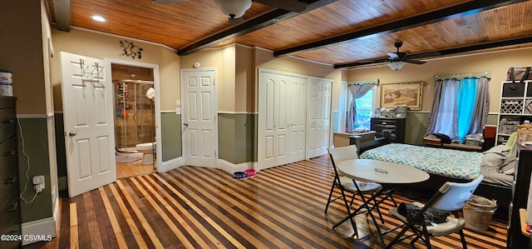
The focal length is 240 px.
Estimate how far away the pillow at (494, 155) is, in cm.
286.8
